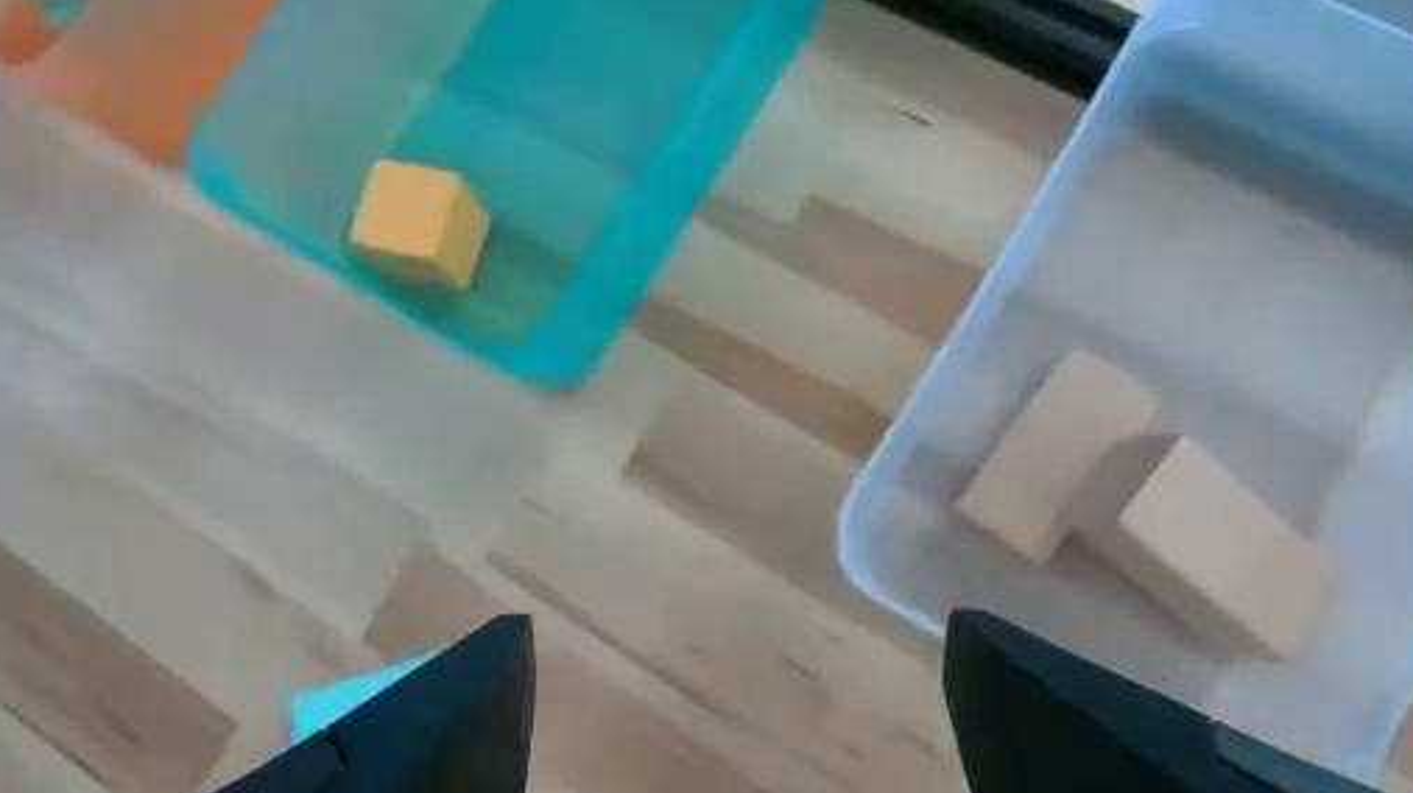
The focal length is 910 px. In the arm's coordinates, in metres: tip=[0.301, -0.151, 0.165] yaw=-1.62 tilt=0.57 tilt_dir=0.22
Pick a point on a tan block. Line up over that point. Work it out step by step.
Tan block: at (1090, 409)
Spot straight below the gripper: (797, 660)
Gap right in the picture ≈ 0.089 m
Gap up in the picture ≈ 0.072 m
Picture right, in the arm's axes = (cos(yaw), sin(yaw)) = (cos(-1.62), sin(-1.62)) = (-0.049, -0.999)
Picture up, in the arm's axes = (-sin(yaw), cos(yaw)) = (0.999, -0.049)
Move = gap right × picture right + gap up × picture up = 0.089 × (-0.049, -0.999) + 0.072 × (0.999, -0.049) = (0.068, -0.092) m
Goal = tip + move = (0.301, -0.151) + (0.068, -0.092) = (0.369, -0.243) m
Length of the move = √(0.068² + (-0.092)²) = 0.114 m
Lined up to begin with (within 0.02 m)? 0.114 ≥ 0.02, so no
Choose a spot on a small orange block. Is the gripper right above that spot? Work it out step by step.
Small orange block: at (420, 224)
Spot straight below the gripper: (797, 660)
Gap right in the picture ≈ -0.114 m
Gap up in the picture ≈ 0.136 m
Picture right, in the arm's axes = (cos(yaw), sin(yaw)) = (cos(-1.62), sin(-1.62)) = (-0.049, -0.999)
Picture up, in the arm's axes = (-sin(yaw), cos(yaw)) = (0.999, -0.049)
Move = gap right × picture right + gap up × picture up = -0.114 × (-0.049, -0.999) + 0.136 × (0.999, -0.049) = (0.141, 0.107) m
Goal = tip + move = (0.301, -0.151) + (0.141, 0.107) = (0.442, -0.044) m
Length of the move = √(0.141² + 0.107²) = 0.177 m
Lined up (within 0.02 m)? 0.177 ≥ 0.02, so no
